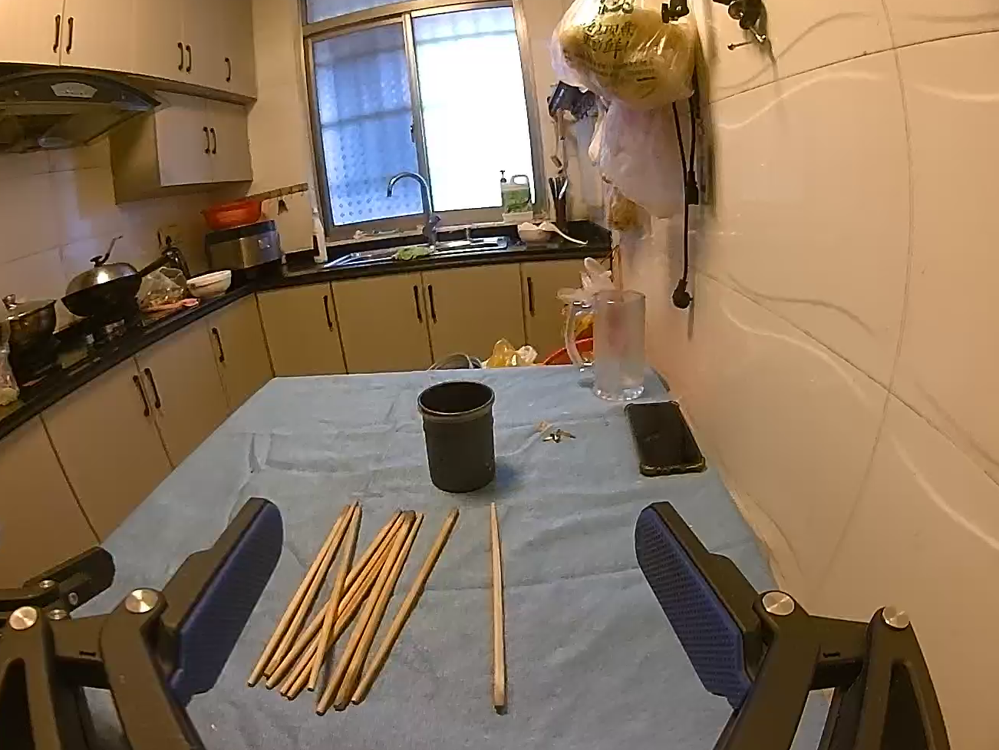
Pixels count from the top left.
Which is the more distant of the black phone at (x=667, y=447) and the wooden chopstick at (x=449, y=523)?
black phone

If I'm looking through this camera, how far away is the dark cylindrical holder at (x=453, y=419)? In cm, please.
46.9

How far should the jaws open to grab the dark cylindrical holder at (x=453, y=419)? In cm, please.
7.1

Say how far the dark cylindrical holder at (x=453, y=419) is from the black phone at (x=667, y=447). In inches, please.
10.4

